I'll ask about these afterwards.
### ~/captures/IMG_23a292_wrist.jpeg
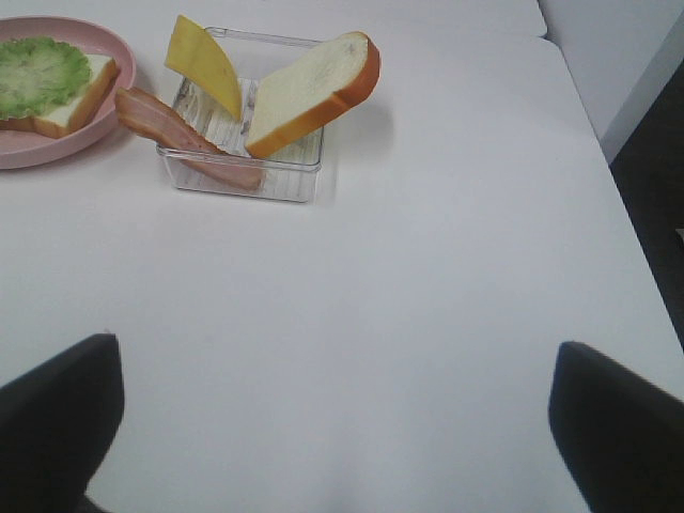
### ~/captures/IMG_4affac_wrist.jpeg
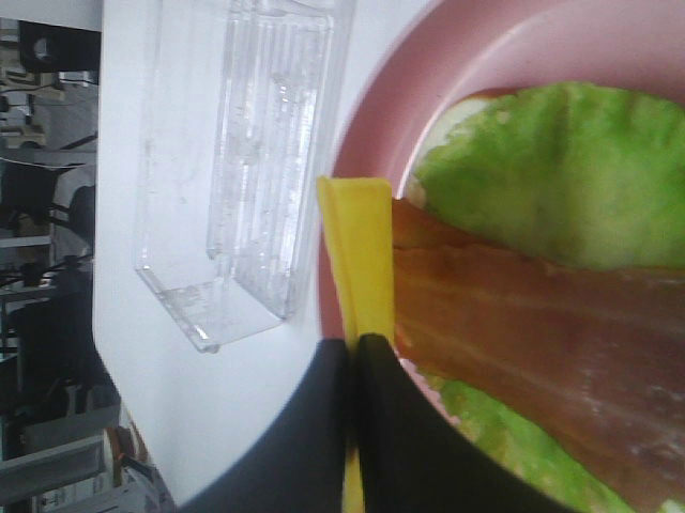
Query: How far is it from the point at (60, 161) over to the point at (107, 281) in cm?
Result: about 192.6 centimetres
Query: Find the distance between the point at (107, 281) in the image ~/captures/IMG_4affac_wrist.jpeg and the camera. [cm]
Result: about 62.9 centimetres
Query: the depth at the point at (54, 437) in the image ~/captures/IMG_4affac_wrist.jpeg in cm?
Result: about 255.0 centimetres
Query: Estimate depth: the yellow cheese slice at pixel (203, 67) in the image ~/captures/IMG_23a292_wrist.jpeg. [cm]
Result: about 49.2 centimetres
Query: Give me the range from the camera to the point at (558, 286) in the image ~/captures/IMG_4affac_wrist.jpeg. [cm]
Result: about 13.6 centimetres
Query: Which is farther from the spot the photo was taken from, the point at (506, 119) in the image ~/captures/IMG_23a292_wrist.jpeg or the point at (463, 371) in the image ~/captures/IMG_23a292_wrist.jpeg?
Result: the point at (506, 119) in the image ~/captures/IMG_23a292_wrist.jpeg
